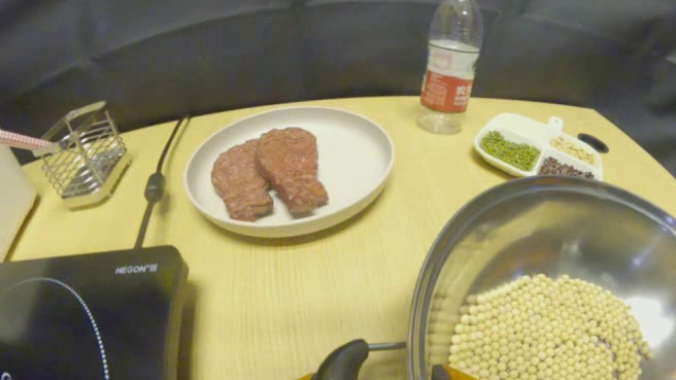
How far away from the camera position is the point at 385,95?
1.662ft

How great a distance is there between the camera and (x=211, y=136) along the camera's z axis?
0.36 metres

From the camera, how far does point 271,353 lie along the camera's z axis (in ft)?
0.63

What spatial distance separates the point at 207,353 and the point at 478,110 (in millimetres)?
487

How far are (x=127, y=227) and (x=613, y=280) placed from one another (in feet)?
1.52

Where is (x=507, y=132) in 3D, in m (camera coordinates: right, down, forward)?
(0.207, -0.087, 0.366)

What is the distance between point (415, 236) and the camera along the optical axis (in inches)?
10.62

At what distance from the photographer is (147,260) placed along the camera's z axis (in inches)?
7.71

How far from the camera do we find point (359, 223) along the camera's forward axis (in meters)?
0.28

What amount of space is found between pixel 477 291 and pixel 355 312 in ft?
0.29

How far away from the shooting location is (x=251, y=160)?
0.34m

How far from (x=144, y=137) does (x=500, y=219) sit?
1.644ft

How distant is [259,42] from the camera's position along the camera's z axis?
0.42 m

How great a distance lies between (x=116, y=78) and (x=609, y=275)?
667 mm

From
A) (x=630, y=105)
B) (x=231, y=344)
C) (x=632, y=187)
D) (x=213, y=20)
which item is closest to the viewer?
(x=231, y=344)

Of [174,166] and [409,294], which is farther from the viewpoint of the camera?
[174,166]

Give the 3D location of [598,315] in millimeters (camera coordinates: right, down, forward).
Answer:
(196, 102, 174)

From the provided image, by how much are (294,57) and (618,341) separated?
0.53 meters

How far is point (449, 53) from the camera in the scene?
0.33m

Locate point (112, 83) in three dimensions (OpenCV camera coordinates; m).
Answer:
(-0.358, -0.202, 0.409)

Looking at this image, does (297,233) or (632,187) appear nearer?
(297,233)

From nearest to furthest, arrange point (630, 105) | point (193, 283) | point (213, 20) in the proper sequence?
1. point (193, 283)
2. point (213, 20)
3. point (630, 105)

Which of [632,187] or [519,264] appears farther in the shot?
[632,187]
